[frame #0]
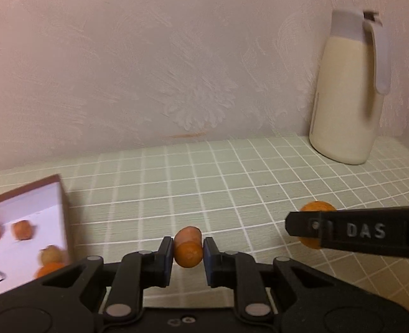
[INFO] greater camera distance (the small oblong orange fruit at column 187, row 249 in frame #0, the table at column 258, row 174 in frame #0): the table
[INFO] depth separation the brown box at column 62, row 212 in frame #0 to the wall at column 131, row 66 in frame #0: 5.7 inches
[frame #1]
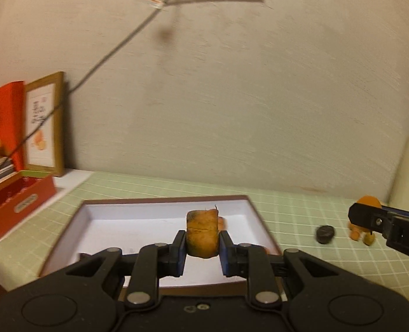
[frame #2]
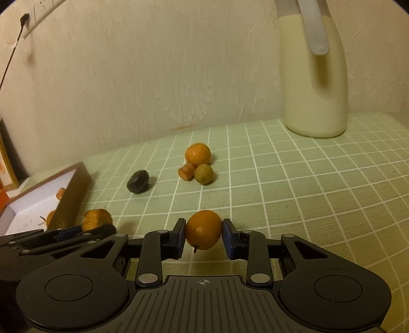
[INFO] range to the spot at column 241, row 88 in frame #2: 14.9 inches
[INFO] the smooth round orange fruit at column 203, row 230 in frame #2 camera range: 5.0 inches
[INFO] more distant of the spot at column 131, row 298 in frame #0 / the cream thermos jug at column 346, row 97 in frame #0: the cream thermos jug at column 346, row 97 in frame #0
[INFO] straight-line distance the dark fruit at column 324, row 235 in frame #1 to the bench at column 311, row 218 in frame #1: 3.3 inches
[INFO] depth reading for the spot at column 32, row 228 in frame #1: 13.4 inches
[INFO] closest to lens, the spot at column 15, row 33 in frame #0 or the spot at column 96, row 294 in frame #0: the spot at column 96, row 294 in frame #0
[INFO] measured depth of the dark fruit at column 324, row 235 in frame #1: 12.8 inches
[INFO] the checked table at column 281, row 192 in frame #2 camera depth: 8.3 inches
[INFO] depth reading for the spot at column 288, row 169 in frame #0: 13.8 inches
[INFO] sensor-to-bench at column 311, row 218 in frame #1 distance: 16.1 inches
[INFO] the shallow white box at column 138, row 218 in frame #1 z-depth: 15.7 inches
